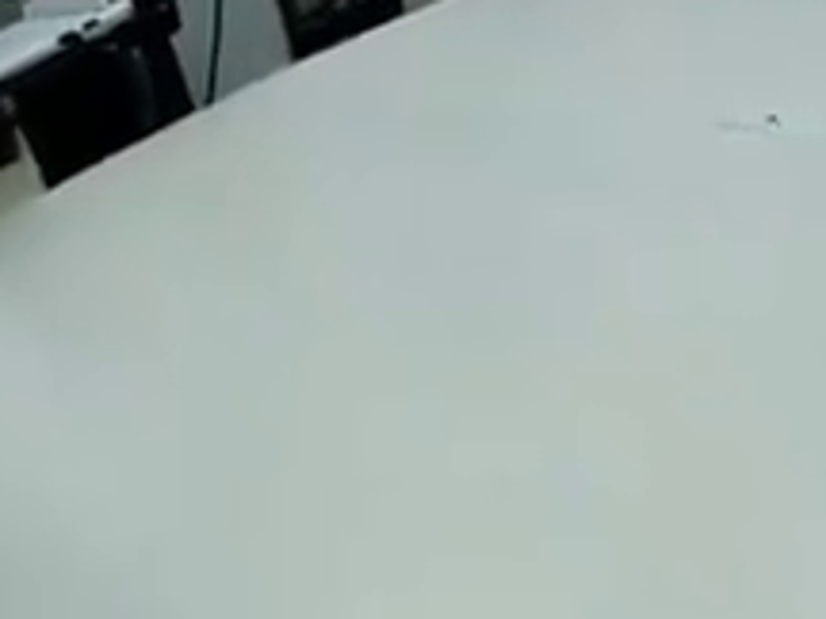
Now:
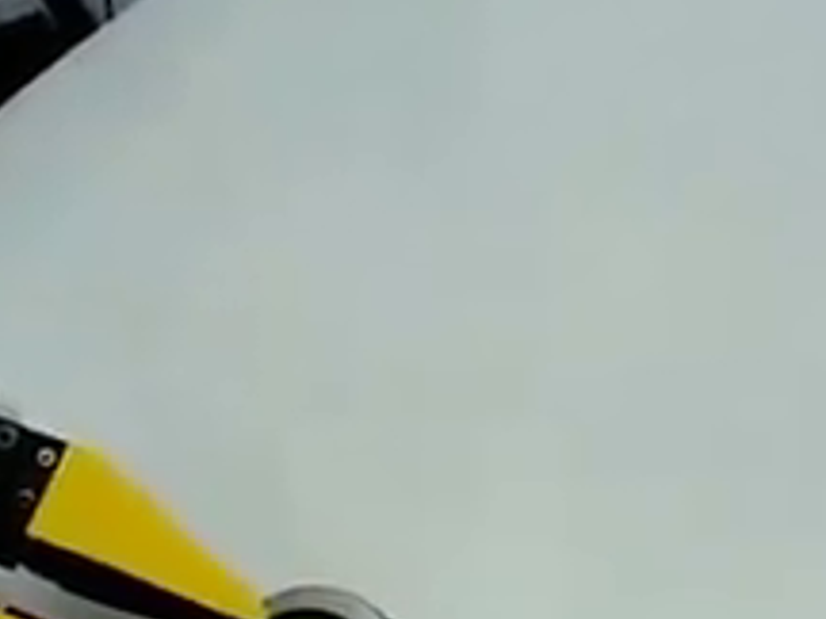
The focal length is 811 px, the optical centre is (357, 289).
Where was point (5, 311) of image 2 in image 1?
[84, 391]
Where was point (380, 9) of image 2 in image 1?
[473, 176]
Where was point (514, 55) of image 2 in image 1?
[590, 261]
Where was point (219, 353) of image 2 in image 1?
[290, 492]
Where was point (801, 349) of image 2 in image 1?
[780, 597]
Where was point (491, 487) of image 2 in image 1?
out of view
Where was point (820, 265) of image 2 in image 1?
[812, 526]
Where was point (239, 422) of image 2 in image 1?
[302, 561]
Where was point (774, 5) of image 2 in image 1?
out of view
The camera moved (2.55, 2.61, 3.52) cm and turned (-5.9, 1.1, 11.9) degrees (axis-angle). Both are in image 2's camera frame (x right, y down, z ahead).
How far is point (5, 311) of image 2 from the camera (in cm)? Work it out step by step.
In image 1: (84, 391)
Lens distortion: too large to triangulate
Depth by eye ~ 31.6 cm
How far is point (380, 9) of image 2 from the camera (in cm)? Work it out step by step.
In image 1: (473, 176)
Lens distortion: too large to triangulate
Depth by eye ~ 40.4 cm
